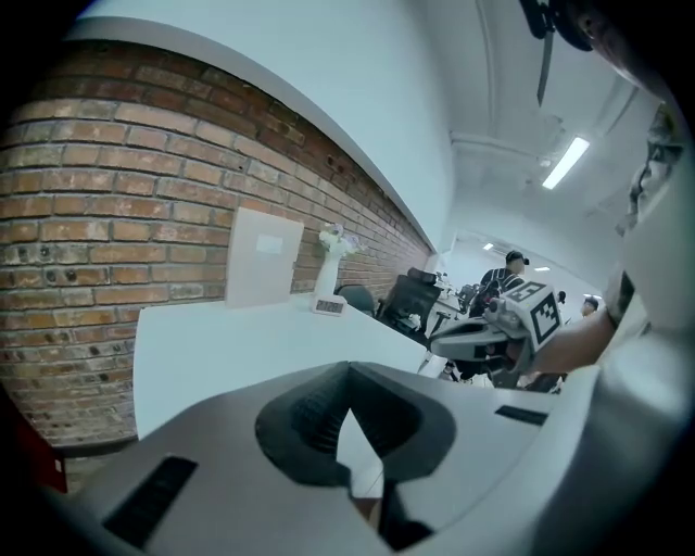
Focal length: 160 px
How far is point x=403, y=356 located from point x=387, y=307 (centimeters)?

about 130.8 centimeters

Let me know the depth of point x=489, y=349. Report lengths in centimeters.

about 16.5 centimeters

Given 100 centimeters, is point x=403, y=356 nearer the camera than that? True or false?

true

